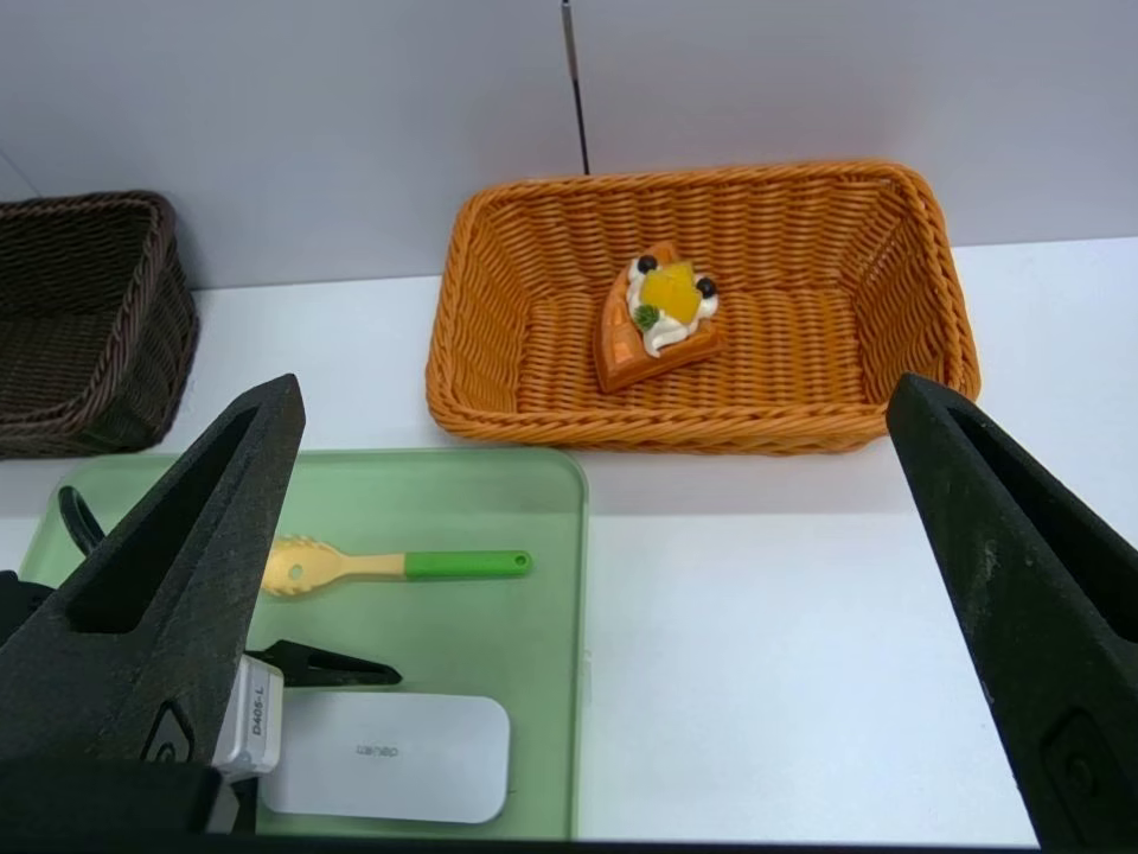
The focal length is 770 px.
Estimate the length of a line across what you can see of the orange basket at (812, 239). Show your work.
Actual size ~ 29.5 cm
Opposite edges: (435, 325), (961, 300)
Size in the image = sqrt((961 - 435)**2 + (325 - 300)**2) = 527 px
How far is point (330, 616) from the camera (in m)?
0.470
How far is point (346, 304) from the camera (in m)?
0.609
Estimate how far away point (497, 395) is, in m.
0.501
